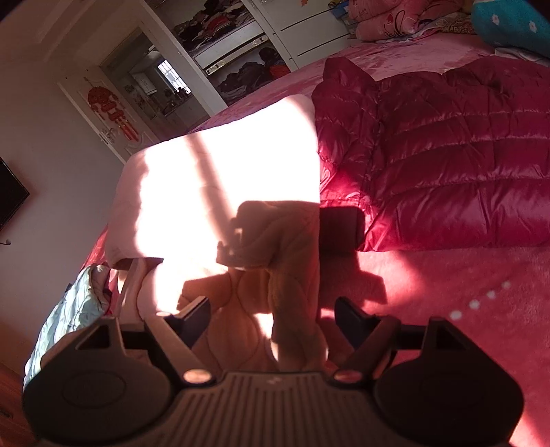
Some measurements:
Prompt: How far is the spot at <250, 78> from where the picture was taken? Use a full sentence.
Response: The range from the camera to the spot at <250, 78> is 211.4 centimetres.

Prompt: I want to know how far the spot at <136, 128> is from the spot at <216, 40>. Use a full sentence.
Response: From the spot at <136, 128> to the spot at <216, 40> it is 133.0 centimetres.

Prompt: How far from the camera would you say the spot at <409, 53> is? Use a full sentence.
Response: The range from the camera to the spot at <409, 53> is 53.8 centimetres.

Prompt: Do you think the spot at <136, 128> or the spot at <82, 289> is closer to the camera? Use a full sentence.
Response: Looking at the spot at <136, 128> and the spot at <82, 289>, what sits nearer the lens is the spot at <82, 289>.

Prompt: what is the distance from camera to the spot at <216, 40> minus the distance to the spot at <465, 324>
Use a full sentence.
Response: Along the depth axis, the spot at <216, 40> lies beyond the spot at <465, 324> by 166.9 centimetres.

